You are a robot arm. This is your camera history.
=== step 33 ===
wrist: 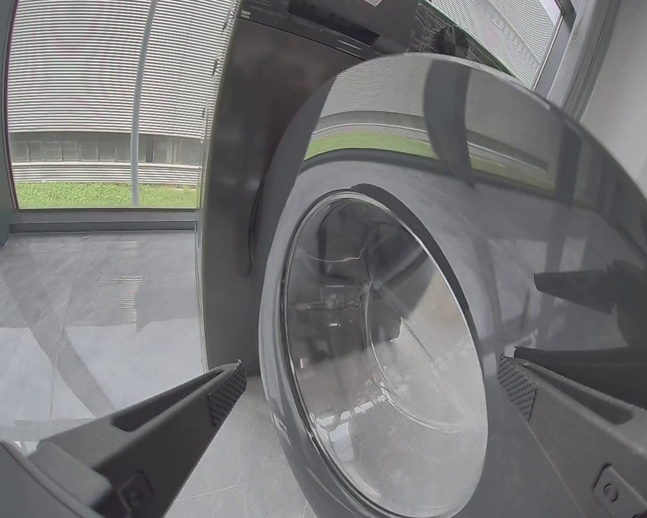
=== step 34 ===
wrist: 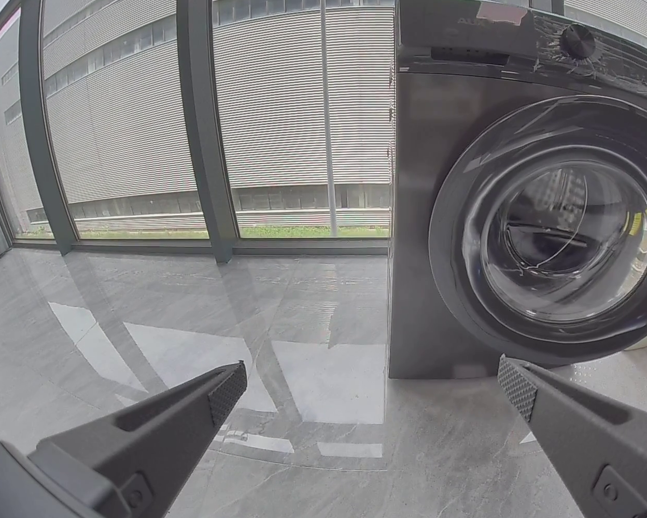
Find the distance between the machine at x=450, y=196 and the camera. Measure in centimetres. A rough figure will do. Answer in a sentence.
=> Relative to the camera, the machine at x=450, y=196 sits at a depth of 38 centimeters.
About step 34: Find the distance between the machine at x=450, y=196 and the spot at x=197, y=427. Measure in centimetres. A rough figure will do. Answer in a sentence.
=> Measured point to point, the machine at x=450, y=196 and the spot at x=197, y=427 are 42 centimeters apart.
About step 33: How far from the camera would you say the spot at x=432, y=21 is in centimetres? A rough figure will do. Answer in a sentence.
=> The spot at x=432, y=21 lies at roughly 27 centimeters from the camera.
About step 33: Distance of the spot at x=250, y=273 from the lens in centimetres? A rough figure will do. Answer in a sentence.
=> The spot at x=250, y=273 has a depth from the camera of 44 centimeters.
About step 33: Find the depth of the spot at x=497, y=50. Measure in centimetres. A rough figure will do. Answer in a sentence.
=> The spot at x=497, y=50 lies at roughly 104 centimeters from the camera.
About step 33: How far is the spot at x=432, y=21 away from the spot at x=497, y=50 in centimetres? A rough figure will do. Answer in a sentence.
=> The Euclidean distance from the spot at x=432, y=21 to the spot at x=497, y=50 measures 140 centimeters.
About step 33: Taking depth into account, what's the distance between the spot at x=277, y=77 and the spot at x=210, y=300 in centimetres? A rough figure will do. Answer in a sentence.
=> The segment joining the spot at x=277, y=77 and the spot at x=210, y=300 has a length of 35 centimeters.
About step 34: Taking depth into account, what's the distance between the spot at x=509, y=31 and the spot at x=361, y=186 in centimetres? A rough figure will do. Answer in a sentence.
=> The 3D distance between the spot at x=509, y=31 and the spot at x=361, y=186 comes to 96 centimeters.
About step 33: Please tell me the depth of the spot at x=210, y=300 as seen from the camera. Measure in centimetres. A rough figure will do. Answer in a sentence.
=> The camera sees the spot at x=210, y=300 at a depth of 44 centimeters.
